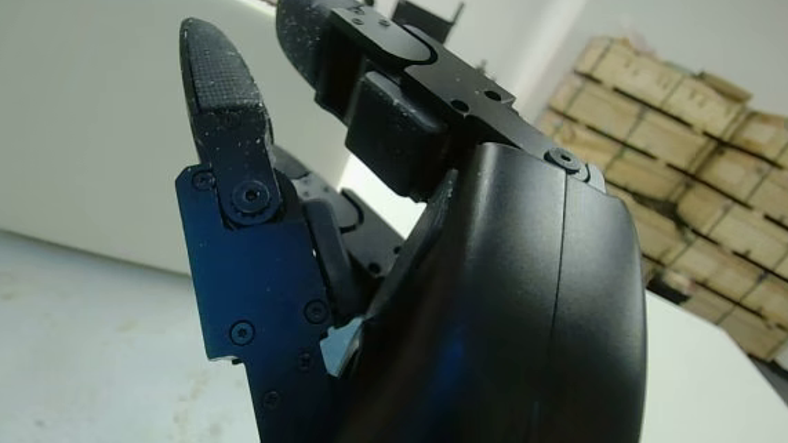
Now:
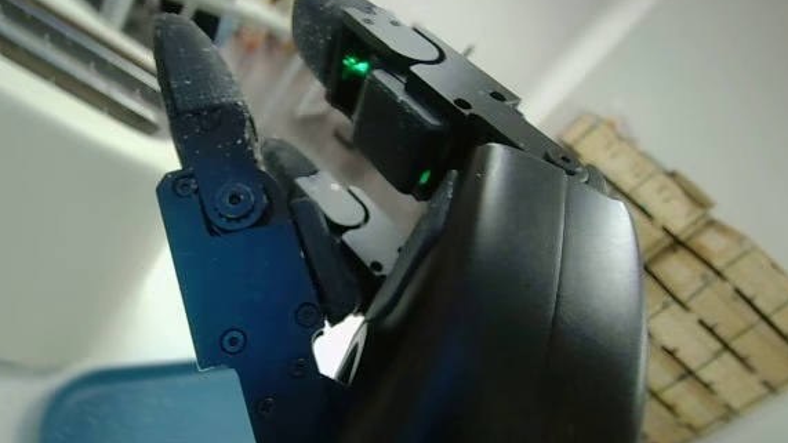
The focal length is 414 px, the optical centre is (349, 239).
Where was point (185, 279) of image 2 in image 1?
on the gripper
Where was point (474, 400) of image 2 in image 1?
on the gripper
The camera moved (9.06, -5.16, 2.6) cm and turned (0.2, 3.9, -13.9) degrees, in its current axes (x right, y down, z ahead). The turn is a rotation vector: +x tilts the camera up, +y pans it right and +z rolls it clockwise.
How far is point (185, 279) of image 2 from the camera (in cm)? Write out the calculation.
Match in image 1: it moves with the camera, so can't triangulate
Depth ≈ 7.1 cm
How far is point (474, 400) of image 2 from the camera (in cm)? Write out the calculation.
Match in image 1: it moves with the camera, so can't triangulate
Depth ≈ 5.0 cm
